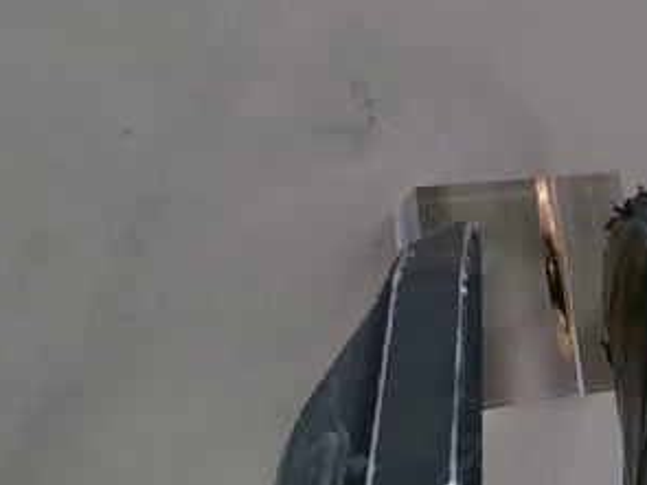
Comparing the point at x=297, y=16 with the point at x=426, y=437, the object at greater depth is the point at x=297, y=16.
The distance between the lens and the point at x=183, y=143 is 13.0 centimeters.
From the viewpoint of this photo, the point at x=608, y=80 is 14.1 centimeters away.
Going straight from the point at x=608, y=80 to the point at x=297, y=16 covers 5.3 centimeters.
